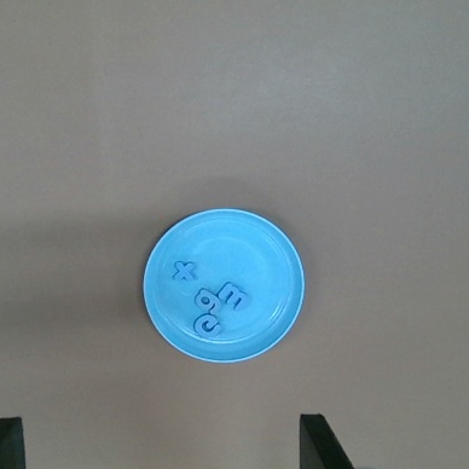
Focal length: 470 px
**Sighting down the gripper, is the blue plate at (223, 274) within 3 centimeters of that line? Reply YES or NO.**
NO

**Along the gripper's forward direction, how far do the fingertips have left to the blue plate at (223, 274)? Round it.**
43 centimeters

